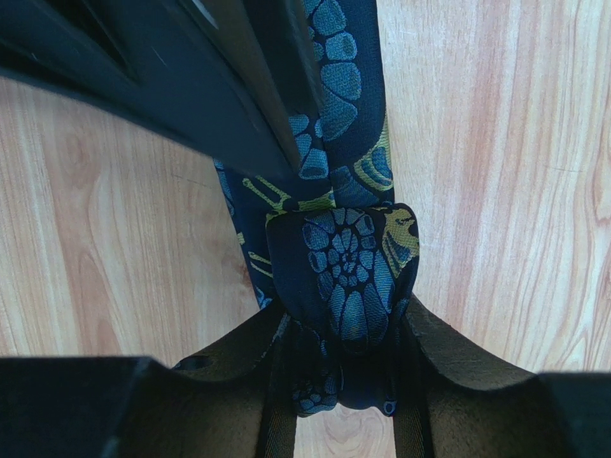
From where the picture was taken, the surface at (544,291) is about 0.153m away.
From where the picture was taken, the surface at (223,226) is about 0.153m away.
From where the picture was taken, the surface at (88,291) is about 0.164m away.
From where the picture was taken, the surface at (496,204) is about 0.144m away.
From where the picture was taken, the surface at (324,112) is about 0.110m away.
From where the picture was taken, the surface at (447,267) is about 0.153m away.
